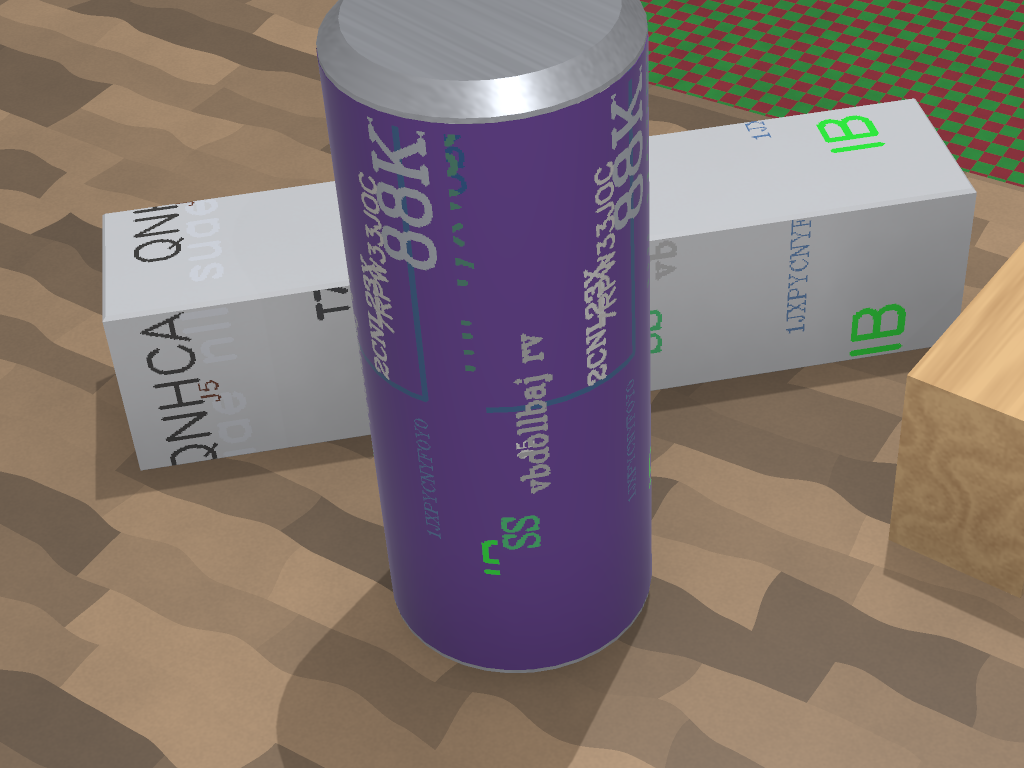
In this photo, of the can at (501, 311) and the surface at (886, 665), the one closer to the camera is the can at (501, 311).
Of the two, the surface at (331, 692) and the surface at (22, 262), the one nearest the camera is the surface at (331, 692).
From the look of it, the surface at (135, 333) is 383 mm from the camera.
In camera coordinates, the surface at (662, 393) has a depth of 419 mm.
The surface at (713, 325) appears at a camera distance of 410 mm.
Along the camera's viewing axis, the surface at (406, 335) is 304 mm out.
A string stretched from the surface at (406, 335) to the can at (501, 311) would measure 19 mm.
